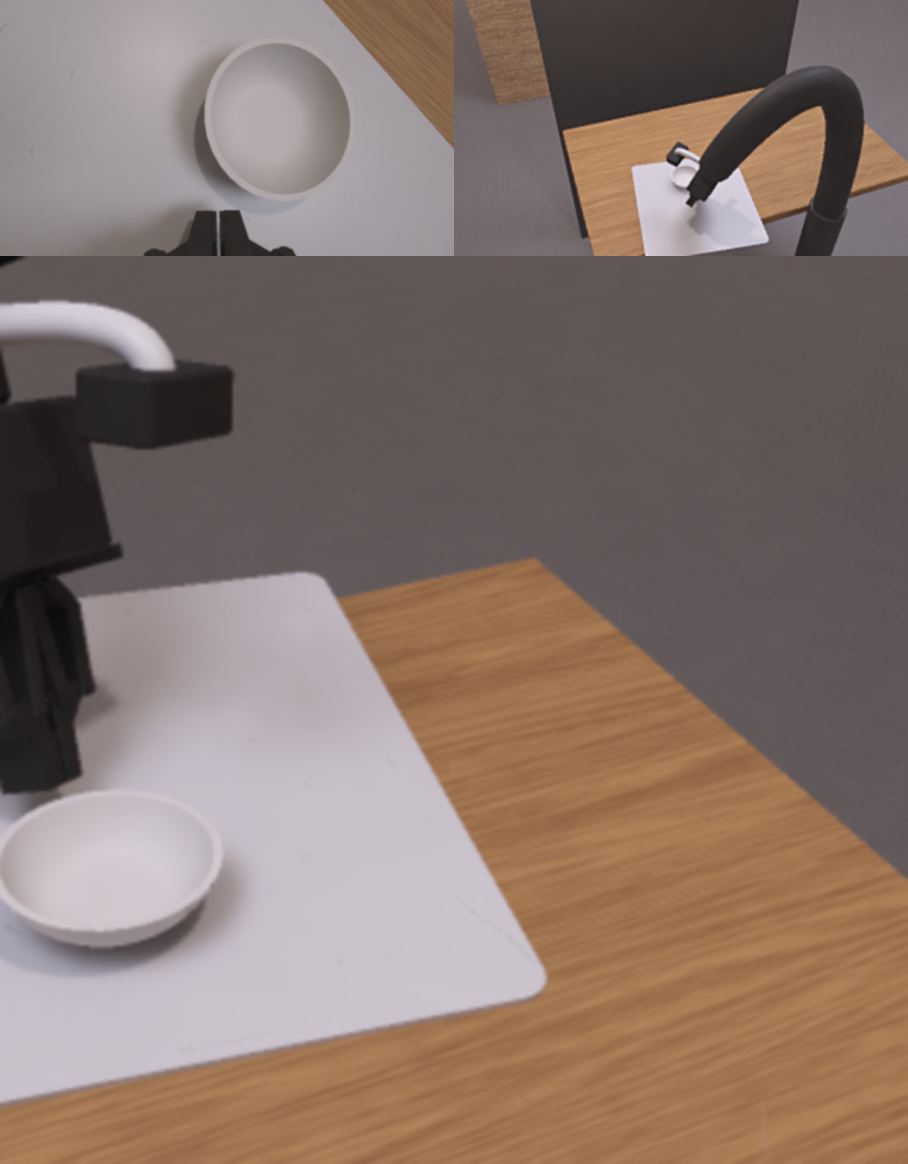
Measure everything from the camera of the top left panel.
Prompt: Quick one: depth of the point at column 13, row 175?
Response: ~12.2 cm

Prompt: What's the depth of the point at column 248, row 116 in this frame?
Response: ~15.2 cm

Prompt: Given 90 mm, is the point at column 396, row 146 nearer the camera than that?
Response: nope

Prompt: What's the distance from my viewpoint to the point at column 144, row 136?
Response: ~14.0 cm

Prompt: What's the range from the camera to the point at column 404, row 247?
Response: ~17.6 cm

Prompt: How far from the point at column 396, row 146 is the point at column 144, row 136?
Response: ~15.1 cm

